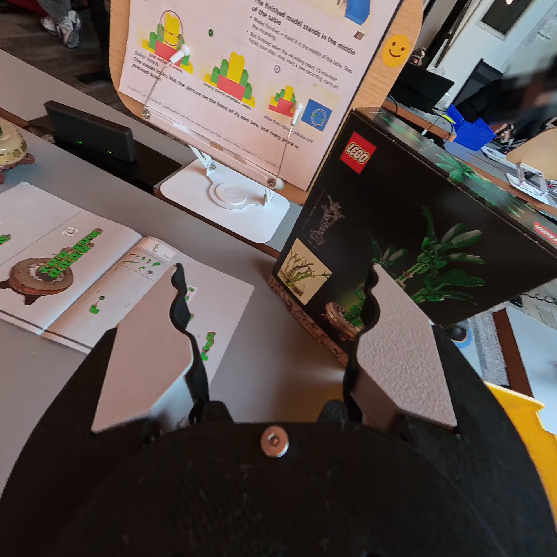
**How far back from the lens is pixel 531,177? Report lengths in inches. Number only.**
51.1

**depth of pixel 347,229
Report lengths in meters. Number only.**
0.243

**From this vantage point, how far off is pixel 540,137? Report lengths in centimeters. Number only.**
114.9

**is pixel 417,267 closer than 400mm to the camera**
Yes

